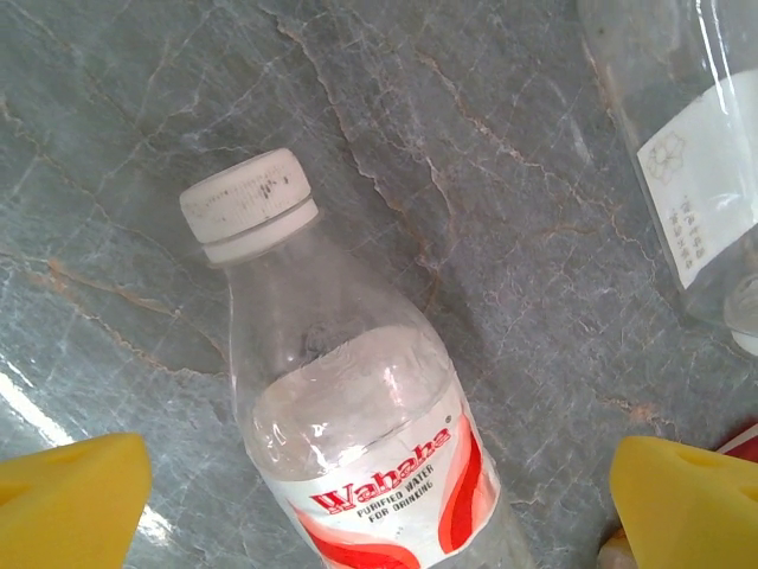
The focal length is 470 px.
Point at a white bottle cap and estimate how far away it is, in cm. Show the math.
Position in the image: (243, 210)
Edge pixels: (194, 235), (306, 179)
Size in the image = √((306 - 194)² + (235 - 179)²) = 125 px
True size ≈ 3.1 cm
Distance from the camera = focal length · true size / size in the image = 470 · 3.1 / 125 = 11.7 cm
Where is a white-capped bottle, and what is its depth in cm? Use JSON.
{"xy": [353, 414], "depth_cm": 11.4}
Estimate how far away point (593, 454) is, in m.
0.24
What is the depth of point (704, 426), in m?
0.27
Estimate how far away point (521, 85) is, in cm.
17.2
